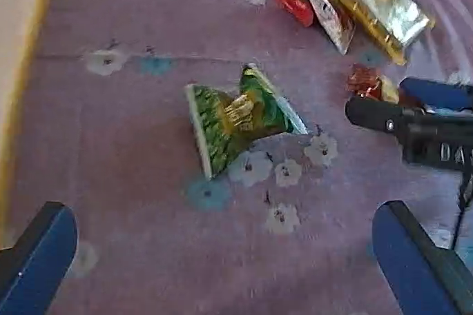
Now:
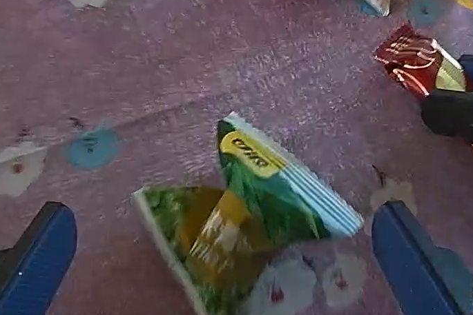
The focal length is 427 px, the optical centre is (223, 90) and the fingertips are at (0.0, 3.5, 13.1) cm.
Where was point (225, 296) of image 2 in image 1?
[230, 145]
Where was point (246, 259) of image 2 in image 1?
[241, 132]
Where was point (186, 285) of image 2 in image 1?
[202, 143]
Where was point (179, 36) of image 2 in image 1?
[217, 25]
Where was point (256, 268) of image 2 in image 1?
[244, 142]
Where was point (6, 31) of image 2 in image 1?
out of view
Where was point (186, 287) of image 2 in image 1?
[201, 145]
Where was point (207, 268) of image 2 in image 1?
[229, 122]
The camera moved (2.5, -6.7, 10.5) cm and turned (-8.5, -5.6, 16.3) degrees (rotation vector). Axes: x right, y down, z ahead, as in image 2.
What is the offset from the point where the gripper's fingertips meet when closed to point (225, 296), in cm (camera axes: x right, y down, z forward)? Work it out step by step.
Same point in image 1: (230, 145)
Lens distortion: too large to triangulate
Depth by eye ~ 11.8 cm
Right of the camera ~ 0.1 cm
Down from the camera ~ 6.2 cm
Offset = (right, down, depth) - fingertips = (0.1, 6.2, 11.8) - (0.0, 3.5, 13.1) = (0.1, 2.7, -1.3) cm
Between the fingers? no
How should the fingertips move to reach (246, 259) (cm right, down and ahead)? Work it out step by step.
Same point in image 1: (241, 132)
Lens distortion: noticeable, but triangulation still works here
Corrected for the turn = (241, 132) rotated by (8.5, 5.6, -16.3) degrees = (285, 57)
Parallax in y = 57 - 259 = -202 px
Pixels from centre = 57 - 90 = -33 px
Depth = (focal length * move down - pixels from centre * move ahead) / parallax = (427 * (-6.7) - (-33) * 10.5) / (-202) = (-2860.9 - (-346.5)) / (-202) = -2514.4 / (-202) = 12.4 cm
Right of the camera ~ 0.7 cm
Down from the camera ~ 5.2 cm
Offset = (right, down, depth) - fingertips = (0.7, 5.2, 12.4) - (0.0, 3.5, 13.1) = (0.7, 1.7, -0.7) cm
Between the fingers? maybe
